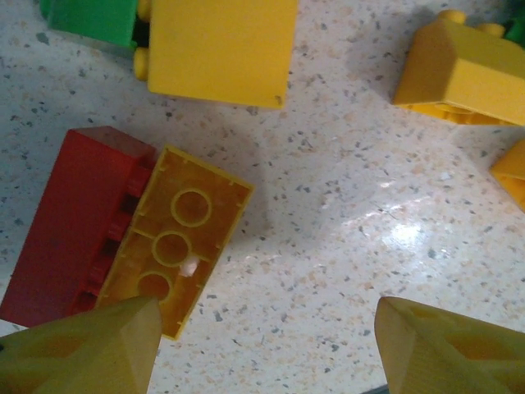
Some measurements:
If this photo were mirrored by mistake, on which side of the upturned yellow brick near (176, 234) would the red brick near (66, 238) appear, right or left?
right
Reading this photo right to left, which comes first, the red brick near (66, 238) or the upturned yellow brick near (176, 234)?
the upturned yellow brick
